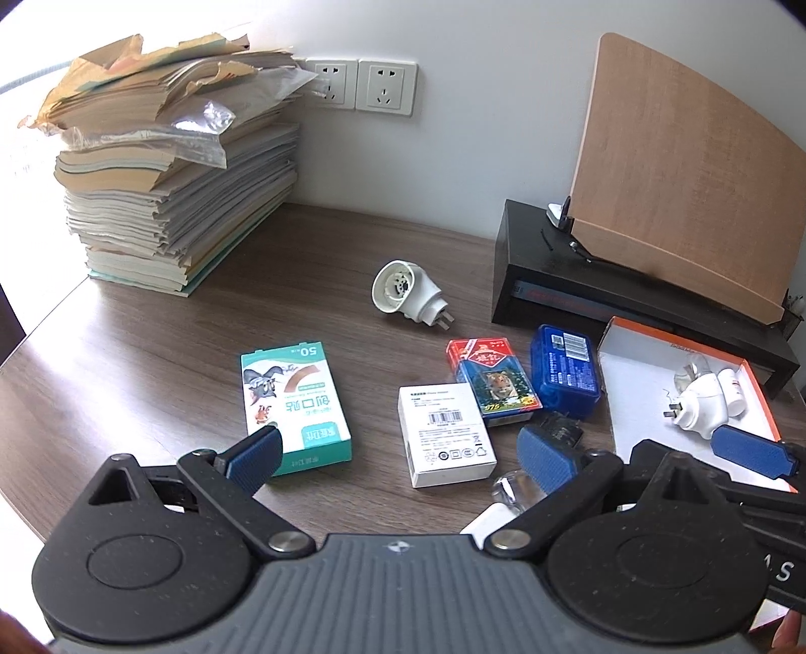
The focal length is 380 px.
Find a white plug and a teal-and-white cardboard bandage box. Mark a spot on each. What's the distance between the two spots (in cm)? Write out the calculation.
White plug: pixel (401, 287), depth: about 36.2 cm
Teal-and-white cardboard bandage box: pixel (289, 391), depth: about 26.8 cm
Difference across the image: about 12.2 cm
Depth difference = 36.2 - 26.8 = 9.4 cm
Total distance = sqrt(difference across the image^2 + depth difference^2) = sqrt(12.2^2 + 9.4^2) = 15.4 cm
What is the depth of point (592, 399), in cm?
29.7
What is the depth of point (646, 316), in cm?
36.5
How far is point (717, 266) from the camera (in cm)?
34.7
